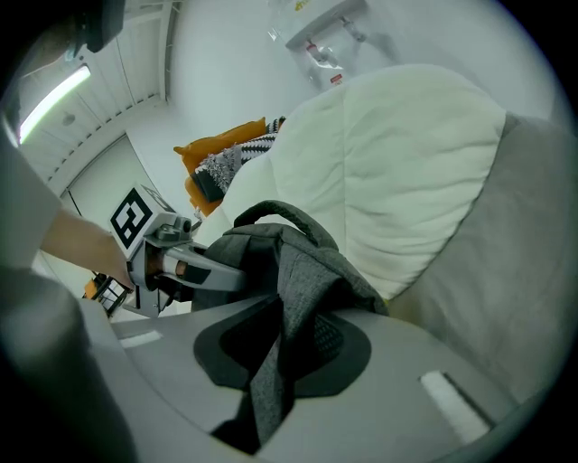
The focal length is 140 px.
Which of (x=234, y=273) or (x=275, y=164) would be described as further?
(x=275, y=164)

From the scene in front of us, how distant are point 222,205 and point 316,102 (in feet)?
1.323

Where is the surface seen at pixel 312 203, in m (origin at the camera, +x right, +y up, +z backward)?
(0.047, 0.051, -0.261)

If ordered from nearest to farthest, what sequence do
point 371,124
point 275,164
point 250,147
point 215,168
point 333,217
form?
point 371,124
point 333,217
point 275,164
point 215,168
point 250,147

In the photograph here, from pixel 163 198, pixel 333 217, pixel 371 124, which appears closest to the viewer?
pixel 371 124

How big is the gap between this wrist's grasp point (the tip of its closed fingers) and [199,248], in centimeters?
14.4

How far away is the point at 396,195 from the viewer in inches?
5.36

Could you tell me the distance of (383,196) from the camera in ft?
0.496

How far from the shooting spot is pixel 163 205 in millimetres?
2066

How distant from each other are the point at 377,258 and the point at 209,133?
2.059 metres

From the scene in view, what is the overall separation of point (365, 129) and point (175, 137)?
10.423 ft

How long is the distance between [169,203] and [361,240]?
3.078 m

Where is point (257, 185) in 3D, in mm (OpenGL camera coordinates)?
(-87, 121, -368)

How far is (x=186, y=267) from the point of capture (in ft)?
0.416

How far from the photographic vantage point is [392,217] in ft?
0.481

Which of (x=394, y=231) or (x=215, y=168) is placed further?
(x=215, y=168)

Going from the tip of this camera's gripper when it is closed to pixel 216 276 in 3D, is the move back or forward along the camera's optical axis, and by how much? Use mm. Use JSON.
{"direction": "forward", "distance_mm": 32}

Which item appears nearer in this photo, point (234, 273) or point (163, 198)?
point (234, 273)

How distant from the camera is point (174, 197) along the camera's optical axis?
209.8 centimetres

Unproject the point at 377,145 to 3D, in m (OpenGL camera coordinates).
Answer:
(0.112, 0.106, -0.139)

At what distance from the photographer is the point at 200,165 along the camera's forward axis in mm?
469

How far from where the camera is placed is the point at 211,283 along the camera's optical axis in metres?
0.137

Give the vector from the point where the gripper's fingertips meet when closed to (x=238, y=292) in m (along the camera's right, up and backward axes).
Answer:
(-0.054, -0.025, -0.046)

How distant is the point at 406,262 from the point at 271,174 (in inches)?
13.72

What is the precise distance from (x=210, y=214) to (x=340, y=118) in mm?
472

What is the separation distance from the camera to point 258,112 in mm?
837

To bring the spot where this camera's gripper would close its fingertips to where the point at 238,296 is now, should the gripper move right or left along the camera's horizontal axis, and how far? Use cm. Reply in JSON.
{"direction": "left", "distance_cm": 5.5}
